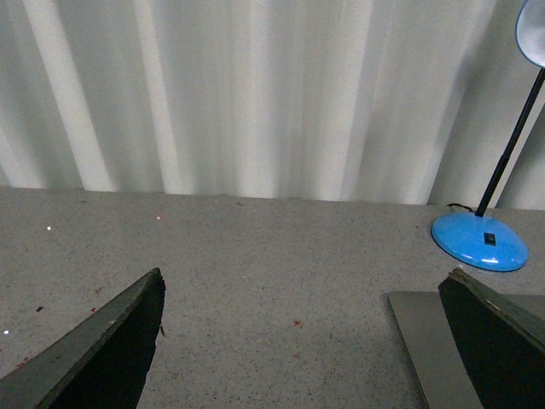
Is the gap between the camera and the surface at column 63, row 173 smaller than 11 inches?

no

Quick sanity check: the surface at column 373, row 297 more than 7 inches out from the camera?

yes

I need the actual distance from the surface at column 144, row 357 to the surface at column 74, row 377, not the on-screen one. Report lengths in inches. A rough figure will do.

Around 1 inch.

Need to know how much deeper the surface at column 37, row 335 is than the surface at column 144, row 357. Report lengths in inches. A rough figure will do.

The surface at column 37, row 335 is farther by 11 inches.

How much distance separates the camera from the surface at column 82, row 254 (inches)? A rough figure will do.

Close to 19 inches.

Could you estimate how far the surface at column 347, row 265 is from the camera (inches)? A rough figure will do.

Close to 19 inches.

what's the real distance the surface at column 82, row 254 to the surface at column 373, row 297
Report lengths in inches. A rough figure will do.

Close to 16 inches.

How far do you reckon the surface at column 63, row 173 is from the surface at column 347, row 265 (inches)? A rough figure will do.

I get 22 inches.

